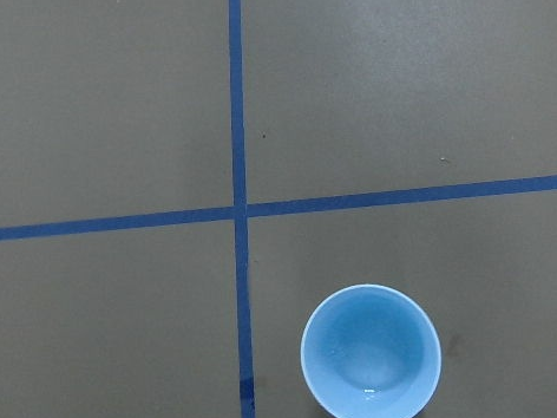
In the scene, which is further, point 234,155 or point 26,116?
point 26,116

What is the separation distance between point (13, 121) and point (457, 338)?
0.39 meters

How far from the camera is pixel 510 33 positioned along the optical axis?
399 mm

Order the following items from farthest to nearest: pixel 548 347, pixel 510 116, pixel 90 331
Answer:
pixel 90 331
pixel 510 116
pixel 548 347

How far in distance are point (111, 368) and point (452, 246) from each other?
266mm

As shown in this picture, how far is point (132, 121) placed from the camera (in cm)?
44.8

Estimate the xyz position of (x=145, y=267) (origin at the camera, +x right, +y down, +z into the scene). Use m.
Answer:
(-0.101, 0.044, 0.424)

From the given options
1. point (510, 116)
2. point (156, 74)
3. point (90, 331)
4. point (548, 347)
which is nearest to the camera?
point (548, 347)

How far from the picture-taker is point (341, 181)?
0.41m

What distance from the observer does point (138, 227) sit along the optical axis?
1.414 ft

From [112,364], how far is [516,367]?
289 millimetres

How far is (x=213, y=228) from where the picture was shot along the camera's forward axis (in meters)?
0.42

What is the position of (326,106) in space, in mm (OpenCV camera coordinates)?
(37, -79, 418)

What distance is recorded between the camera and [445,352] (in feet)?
1.22

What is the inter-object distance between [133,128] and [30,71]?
0.365 feet

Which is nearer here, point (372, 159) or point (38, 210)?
point (372, 159)

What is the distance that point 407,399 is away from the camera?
0.31m

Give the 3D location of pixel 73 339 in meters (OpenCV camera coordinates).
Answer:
(-0.154, 0.098, 0.425)

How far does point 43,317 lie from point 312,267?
0.693ft

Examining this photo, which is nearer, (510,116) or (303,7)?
(510,116)

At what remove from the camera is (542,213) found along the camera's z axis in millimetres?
375

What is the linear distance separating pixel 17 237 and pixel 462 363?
35.3 centimetres

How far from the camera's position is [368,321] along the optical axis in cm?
37.5
